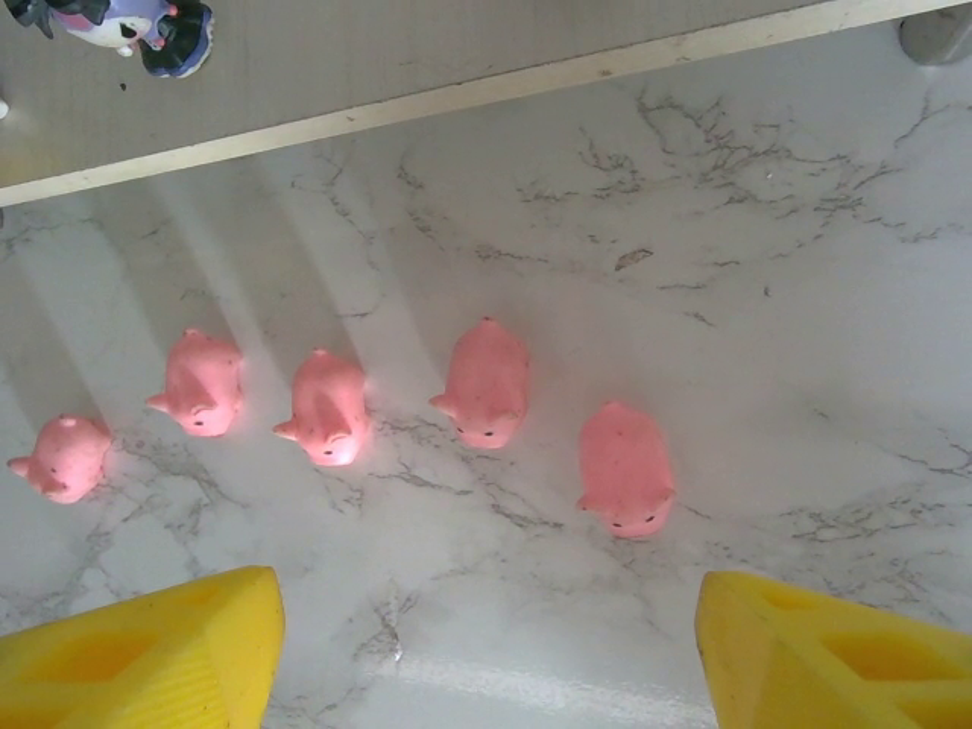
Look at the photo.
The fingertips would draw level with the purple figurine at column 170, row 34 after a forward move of 6.2 inches.
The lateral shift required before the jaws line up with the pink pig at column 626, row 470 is 1.8 inches right.
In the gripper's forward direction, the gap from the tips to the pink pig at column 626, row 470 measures 3.9 inches.
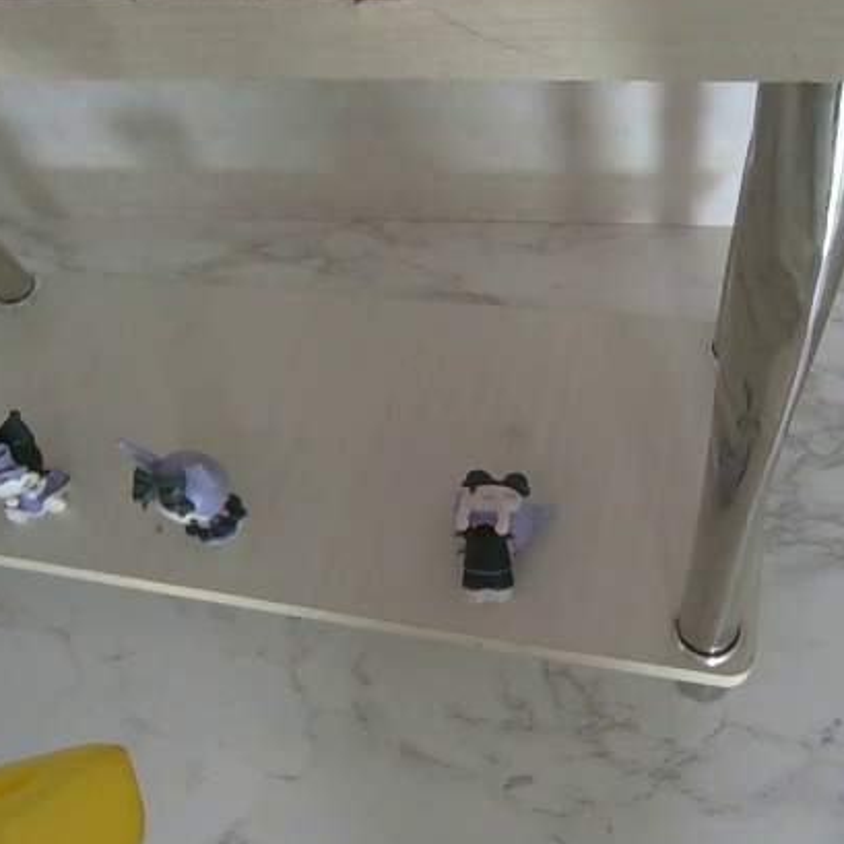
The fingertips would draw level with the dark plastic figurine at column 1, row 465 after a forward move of 11.4 inches.
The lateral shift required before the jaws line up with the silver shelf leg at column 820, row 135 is 1.9 inches right.
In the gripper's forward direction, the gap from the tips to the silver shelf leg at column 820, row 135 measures 3.0 inches.
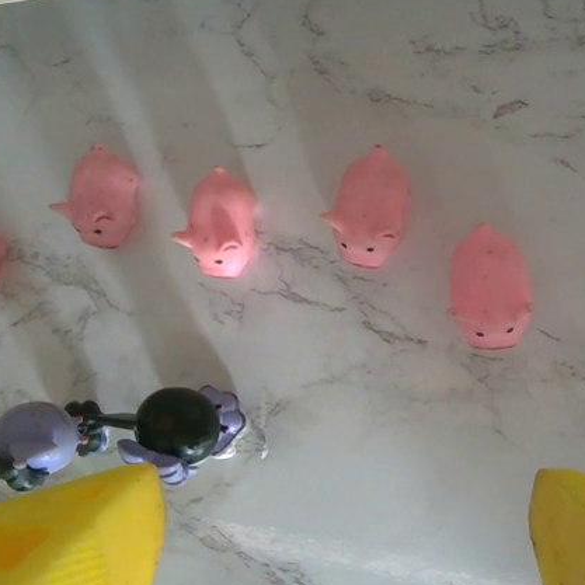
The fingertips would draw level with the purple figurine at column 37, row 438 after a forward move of 4.6 inches.
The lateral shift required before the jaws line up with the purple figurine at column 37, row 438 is 5.3 inches left.
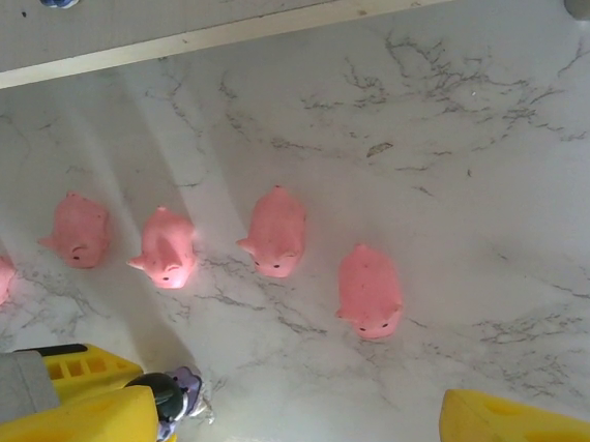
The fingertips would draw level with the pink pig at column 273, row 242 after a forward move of 5.0 inches.
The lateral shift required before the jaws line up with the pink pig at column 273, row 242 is 0.5 inches left.
